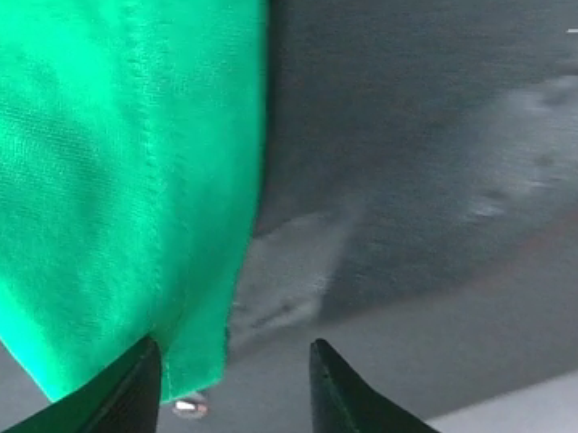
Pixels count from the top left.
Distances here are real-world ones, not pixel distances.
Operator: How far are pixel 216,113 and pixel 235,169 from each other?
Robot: 0.5 in
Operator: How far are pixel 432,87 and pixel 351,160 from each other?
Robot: 0.8 in
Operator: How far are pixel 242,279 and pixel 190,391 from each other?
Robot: 1.6 in
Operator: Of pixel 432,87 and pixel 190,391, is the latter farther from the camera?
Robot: yes
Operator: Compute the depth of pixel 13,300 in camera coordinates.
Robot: 5.3 in
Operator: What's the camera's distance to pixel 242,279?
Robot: 5.8 in
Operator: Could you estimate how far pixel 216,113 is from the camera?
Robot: 4.6 in
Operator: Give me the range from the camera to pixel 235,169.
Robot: 4.9 in
